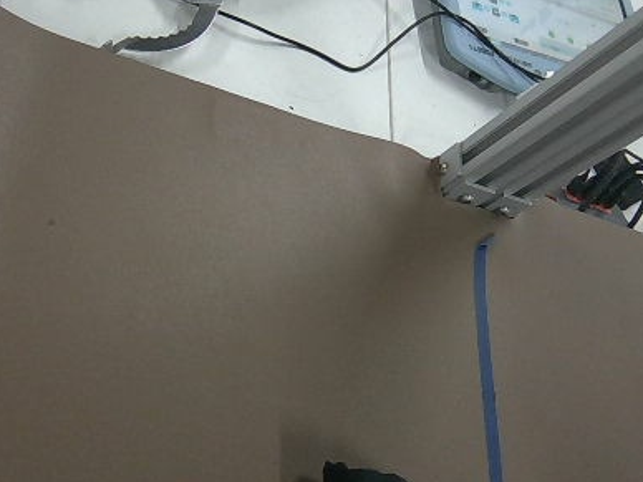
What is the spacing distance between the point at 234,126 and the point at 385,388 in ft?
0.590

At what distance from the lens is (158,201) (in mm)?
421

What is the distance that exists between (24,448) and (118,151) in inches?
6.48

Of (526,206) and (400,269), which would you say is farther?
(526,206)

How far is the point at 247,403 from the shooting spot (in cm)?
40.2

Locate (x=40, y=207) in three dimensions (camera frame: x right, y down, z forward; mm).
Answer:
(-143, -17, 384)

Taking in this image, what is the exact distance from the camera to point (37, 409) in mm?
347

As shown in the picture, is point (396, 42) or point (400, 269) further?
point (396, 42)

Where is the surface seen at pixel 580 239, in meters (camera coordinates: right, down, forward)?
(0.195, -0.001, 0.591)

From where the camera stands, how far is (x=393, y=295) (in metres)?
0.479

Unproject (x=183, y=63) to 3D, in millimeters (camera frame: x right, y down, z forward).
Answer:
(-109, -139, 599)

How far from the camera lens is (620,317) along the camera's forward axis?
1.901 feet

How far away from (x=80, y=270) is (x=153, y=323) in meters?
0.046

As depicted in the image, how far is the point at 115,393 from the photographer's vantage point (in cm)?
36.8

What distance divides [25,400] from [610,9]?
81.0 centimetres

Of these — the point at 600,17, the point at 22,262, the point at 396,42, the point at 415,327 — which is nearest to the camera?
the point at 22,262

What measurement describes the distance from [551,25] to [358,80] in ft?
0.878

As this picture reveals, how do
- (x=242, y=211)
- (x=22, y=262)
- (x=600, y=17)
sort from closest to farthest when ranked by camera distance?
1. (x=22, y=262)
2. (x=242, y=211)
3. (x=600, y=17)

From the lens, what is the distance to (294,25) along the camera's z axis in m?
0.682

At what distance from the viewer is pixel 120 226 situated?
40.3 centimetres

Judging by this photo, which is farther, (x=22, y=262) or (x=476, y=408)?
(x=476, y=408)

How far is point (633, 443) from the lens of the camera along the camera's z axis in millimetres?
535
